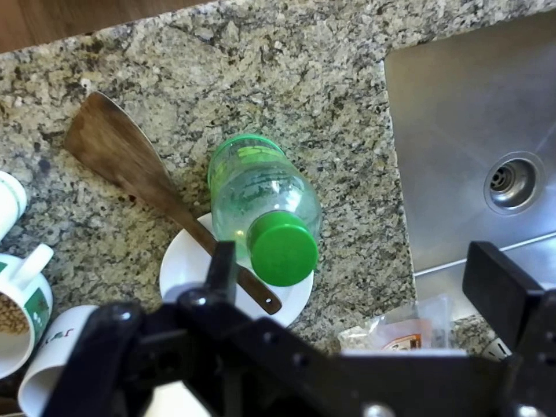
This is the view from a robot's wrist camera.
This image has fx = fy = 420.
* **the sink at (x=475, y=116) camera distance:** 69.6 centimetres.
* **which nearer point (x=255, y=33) or point (x=523, y=257):** Point (x=255, y=33).
* **closest to lens, point (x=57, y=337) or point (x=489, y=71):** Point (x=57, y=337).
* **point (x=410, y=69) z-depth:** 65.1 centimetres.
* **camera depth of point (x=29, y=153):** 45.3 centimetres.
